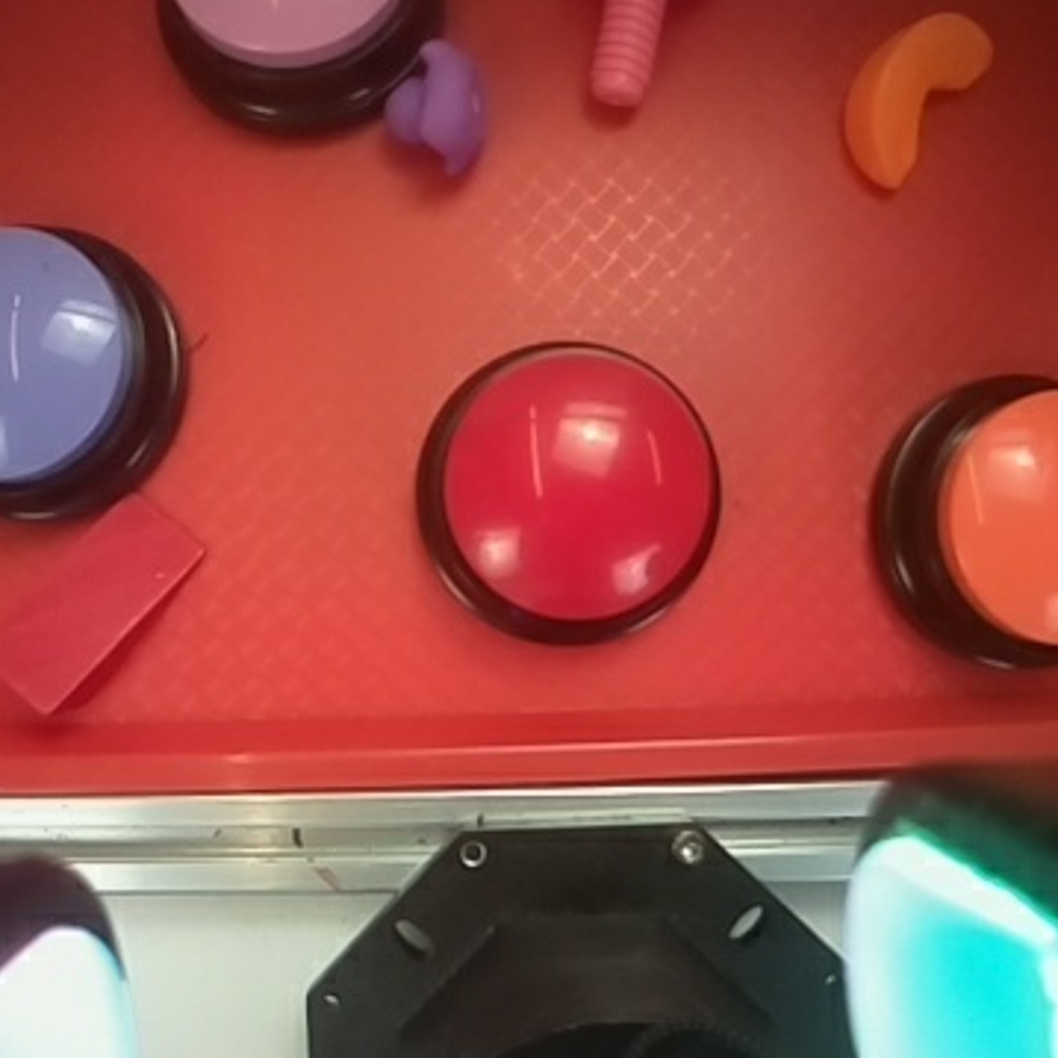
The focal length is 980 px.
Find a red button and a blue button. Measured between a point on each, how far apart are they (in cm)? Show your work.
Red button: pixel (570, 490), depth ≈ 27.0 cm
Blue button: pixel (16, 358), depth ≈ 27.0 cm
Offset across the image ≈ 16.1 cm
Depth offset = 27.0 − 27.0 = 0.0 cm
Straight-line distance = √(offset across the image² + depth offset²) = √(16.1² + 0.0²) = 16.1 cm
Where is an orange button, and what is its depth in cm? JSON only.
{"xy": [1047, 523], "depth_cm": 26.3}
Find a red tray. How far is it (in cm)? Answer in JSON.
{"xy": [785, 263], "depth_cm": 29.9}
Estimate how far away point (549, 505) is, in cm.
27.1
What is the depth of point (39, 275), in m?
0.27
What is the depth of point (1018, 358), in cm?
29.9
